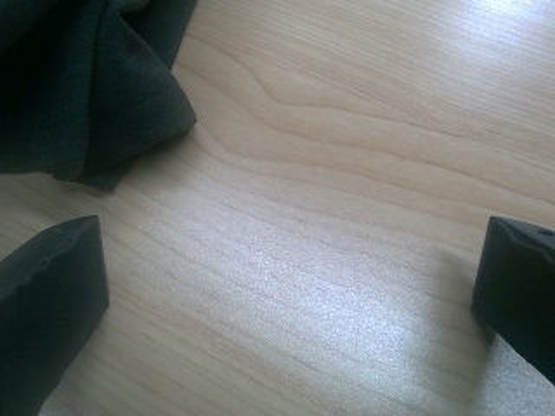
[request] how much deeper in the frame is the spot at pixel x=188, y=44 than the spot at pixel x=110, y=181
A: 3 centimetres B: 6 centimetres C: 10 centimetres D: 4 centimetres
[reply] A
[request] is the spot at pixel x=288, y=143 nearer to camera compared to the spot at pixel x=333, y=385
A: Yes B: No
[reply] B
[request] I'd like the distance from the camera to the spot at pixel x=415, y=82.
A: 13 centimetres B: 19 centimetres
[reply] A
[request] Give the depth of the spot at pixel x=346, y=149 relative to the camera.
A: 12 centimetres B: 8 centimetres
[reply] A
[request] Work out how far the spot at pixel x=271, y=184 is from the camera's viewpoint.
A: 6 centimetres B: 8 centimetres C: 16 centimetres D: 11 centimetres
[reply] D
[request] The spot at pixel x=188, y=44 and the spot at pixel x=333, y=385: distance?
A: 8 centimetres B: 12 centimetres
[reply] B
